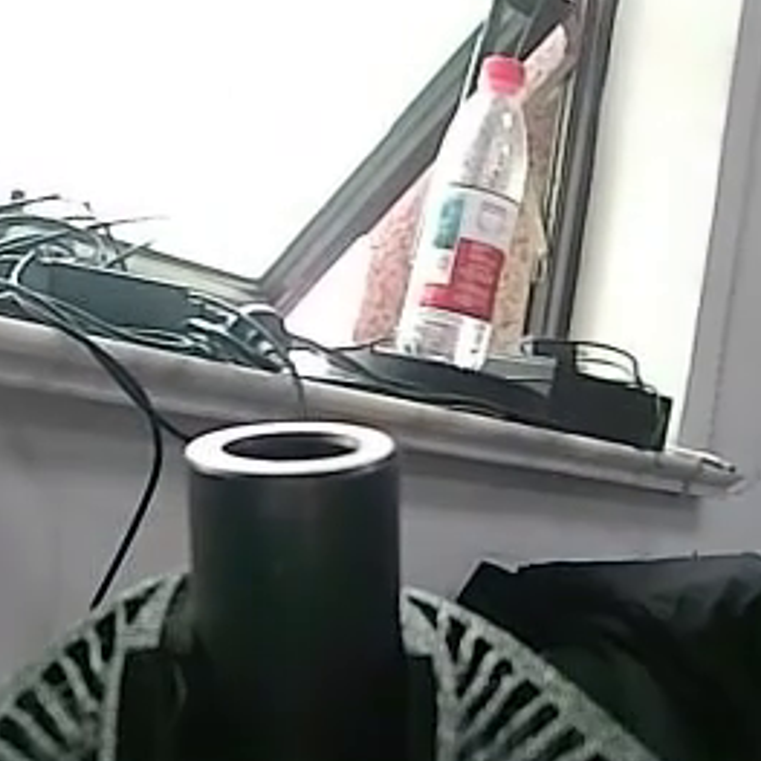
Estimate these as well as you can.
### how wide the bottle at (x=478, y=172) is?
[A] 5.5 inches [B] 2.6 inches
[B]

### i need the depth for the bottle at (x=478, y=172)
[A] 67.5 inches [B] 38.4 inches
[B]

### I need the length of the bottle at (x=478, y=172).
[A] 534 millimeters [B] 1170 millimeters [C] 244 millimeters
[C]

